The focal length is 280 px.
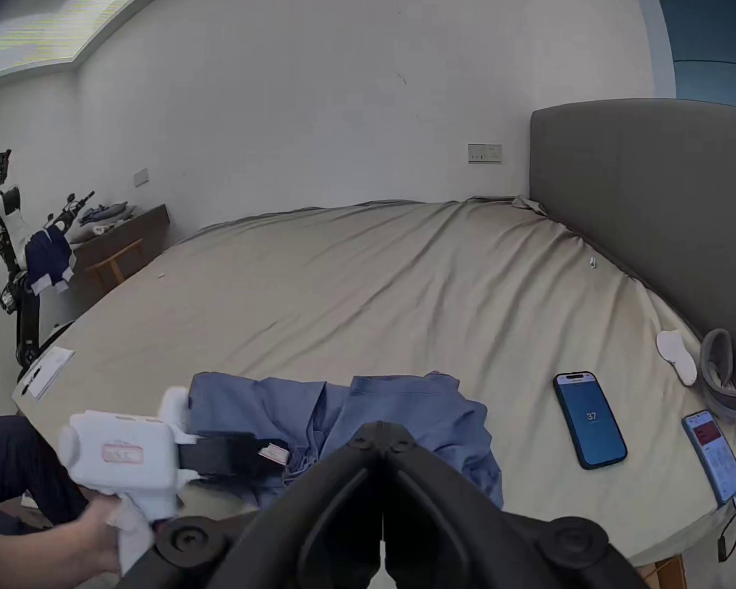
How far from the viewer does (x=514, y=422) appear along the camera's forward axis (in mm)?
293

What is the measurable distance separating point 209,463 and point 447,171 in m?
1.483

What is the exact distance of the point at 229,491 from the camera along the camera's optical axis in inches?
9.93

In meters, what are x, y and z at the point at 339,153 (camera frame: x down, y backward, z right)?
(-0.737, -1.341, -0.156)

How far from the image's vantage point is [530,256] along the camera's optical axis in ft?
2.247

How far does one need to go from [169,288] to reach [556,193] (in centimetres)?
154.6

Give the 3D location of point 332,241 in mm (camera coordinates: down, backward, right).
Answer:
(-186, -964, -124)

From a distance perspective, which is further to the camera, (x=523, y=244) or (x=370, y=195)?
(x=370, y=195)

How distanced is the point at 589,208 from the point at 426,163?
2.726 ft

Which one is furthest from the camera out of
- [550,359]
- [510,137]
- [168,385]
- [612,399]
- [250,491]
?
[510,137]

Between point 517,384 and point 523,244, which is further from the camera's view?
point 523,244

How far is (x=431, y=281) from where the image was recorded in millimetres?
628

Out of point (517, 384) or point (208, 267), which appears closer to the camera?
point (517, 384)

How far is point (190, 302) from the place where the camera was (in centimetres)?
69.1

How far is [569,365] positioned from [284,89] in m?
1.636

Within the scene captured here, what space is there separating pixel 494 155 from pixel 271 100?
3.953ft

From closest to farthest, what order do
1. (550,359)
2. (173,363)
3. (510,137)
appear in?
(550,359)
(173,363)
(510,137)

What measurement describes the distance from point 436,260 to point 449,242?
146 mm

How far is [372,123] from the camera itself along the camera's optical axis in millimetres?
1245

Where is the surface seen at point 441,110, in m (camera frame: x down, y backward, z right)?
(-0.917, -1.164, 0.349)

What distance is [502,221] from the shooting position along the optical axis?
99.6cm

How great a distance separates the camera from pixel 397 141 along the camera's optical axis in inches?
50.37

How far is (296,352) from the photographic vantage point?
46.5cm
